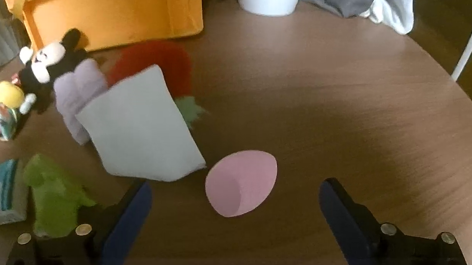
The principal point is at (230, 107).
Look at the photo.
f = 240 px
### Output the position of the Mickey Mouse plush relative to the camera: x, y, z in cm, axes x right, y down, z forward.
(-20.4, -6.4, 21.0)

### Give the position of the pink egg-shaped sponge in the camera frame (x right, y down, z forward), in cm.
(0.5, 3.9, 14.1)

